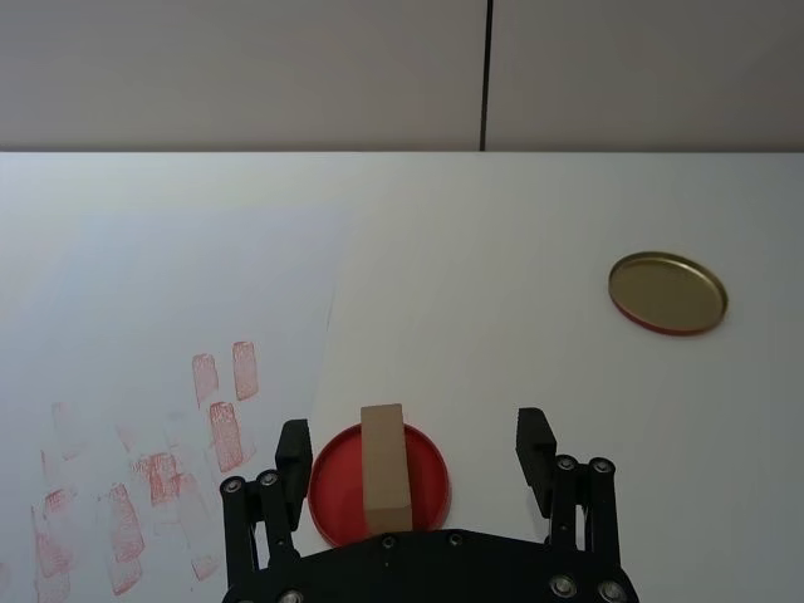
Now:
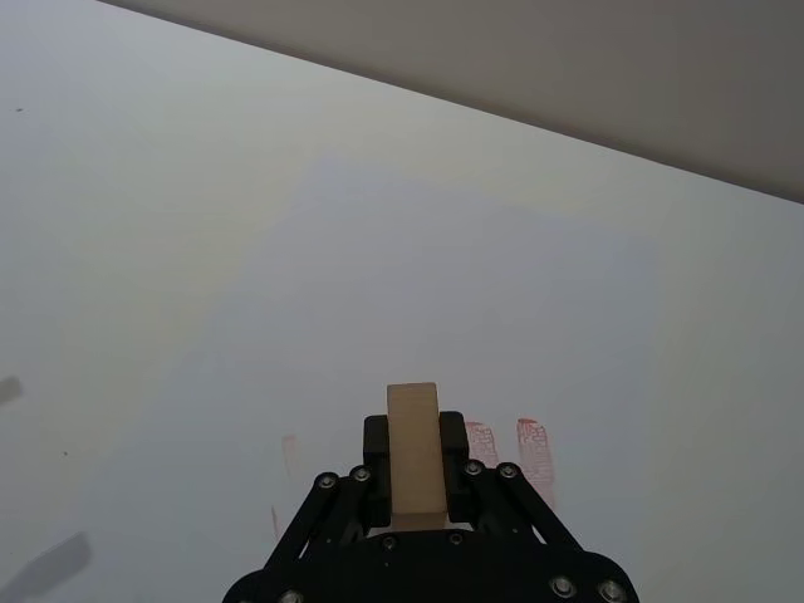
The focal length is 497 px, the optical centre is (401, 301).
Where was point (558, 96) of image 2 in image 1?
[260, 130]
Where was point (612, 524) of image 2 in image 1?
[296, 386]
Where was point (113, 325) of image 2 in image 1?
out of view
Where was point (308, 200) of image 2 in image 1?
[75, 249]
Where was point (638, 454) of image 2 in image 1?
[315, 339]
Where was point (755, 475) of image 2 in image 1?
[394, 327]
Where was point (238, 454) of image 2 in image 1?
[22, 427]
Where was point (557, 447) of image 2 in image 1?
[258, 352]
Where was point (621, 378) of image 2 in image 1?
[305, 297]
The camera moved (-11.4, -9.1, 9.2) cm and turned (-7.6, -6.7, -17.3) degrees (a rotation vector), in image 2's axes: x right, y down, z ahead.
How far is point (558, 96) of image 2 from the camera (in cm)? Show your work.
Match in image 1: (260, 130)
Lens distortion: small
Without the rotation = (260, 130) rotated by (7.6, 6.7, 17.3) degrees = (383, 30)
Disparity in x = 383 - 558 = -175 px
Pixels from centre = 383 - 401 = -18 px
Depth = (focal length × move right - pixels from centre × move ahead) / disparity = (497 × (-11.4) - (-18) × 9.2) / (-175) = (-5665.8 - (-165.6)) / (-175) = -5500.2 / (-175) = 31.4 cm
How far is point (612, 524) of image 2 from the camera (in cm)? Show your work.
Match in image 1: (296, 386)
Lens distortion: small
Without the rotation = (296, 386) rotated by (7.6, 6.7, 17.3) degrees = (345, 294)
Disparity in x = 345 - 612 = -267 px
Pixels from centre = 345 - 401 = -56 px
Depth = (focal length × move right - pixels from centre × move ahead) / disparity = (497 × (-11.4) - (-56) × 9.2) / (-267) = (-5665.8 - (-515.2)) / (-267) = -5150.6 / (-267) = 19.3 cm
